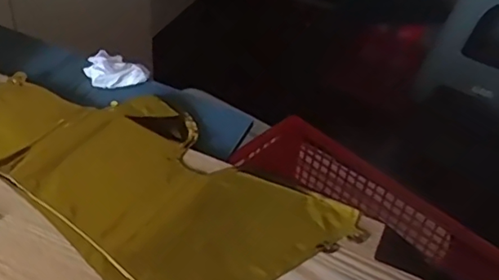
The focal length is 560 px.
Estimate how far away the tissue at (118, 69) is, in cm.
67.8
